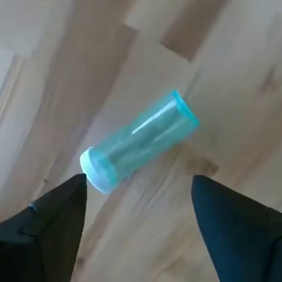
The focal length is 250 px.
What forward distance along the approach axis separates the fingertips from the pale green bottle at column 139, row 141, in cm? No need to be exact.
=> 3 cm
